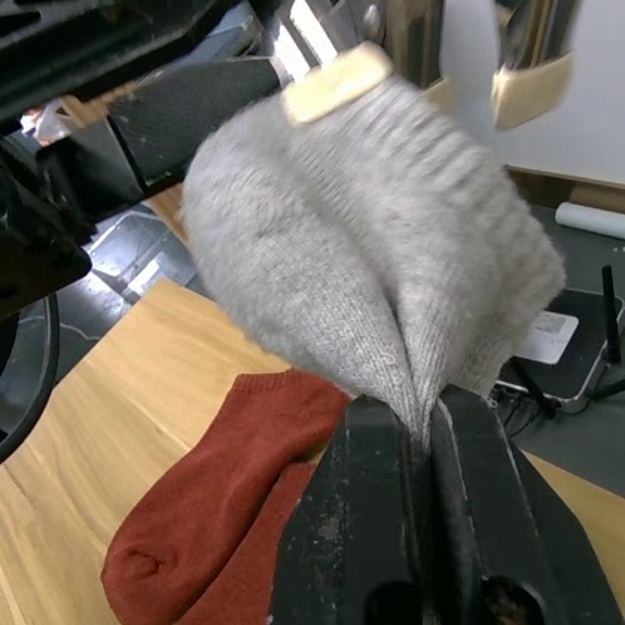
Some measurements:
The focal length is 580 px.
Check whether the width of the grey sock is under 50 mm.
Answer:
Nope.
